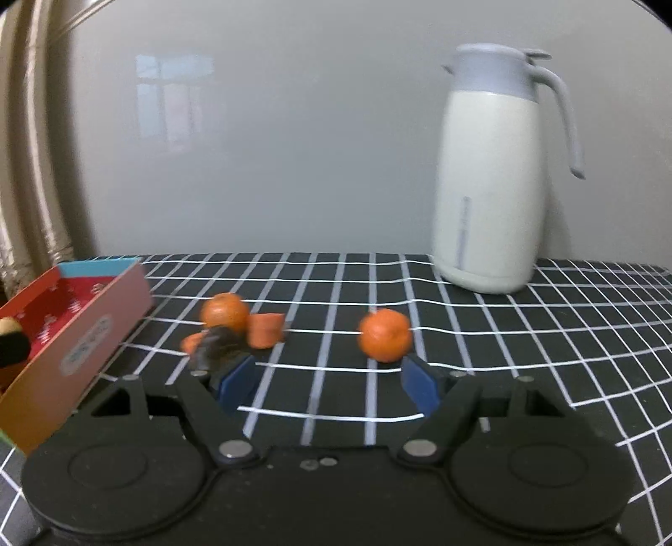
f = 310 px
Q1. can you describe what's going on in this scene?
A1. a black gripper is reaching over a dark surface with a white grid pattern. there are some orange round fruits and a few other small items in front of it, with a colourful open box on the left and a tall pale jug towards the back. behind it all is a plain, shiny grey wall, with a bit of curtain at the left edge.

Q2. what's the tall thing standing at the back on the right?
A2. a white and grey jug

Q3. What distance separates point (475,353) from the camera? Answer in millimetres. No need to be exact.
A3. 231 mm

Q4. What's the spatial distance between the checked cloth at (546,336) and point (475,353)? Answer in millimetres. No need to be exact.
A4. 84 mm

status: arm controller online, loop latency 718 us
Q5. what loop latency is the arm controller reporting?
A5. 718 us

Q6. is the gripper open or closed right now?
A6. it's open, with a clear gap between the two fingers.

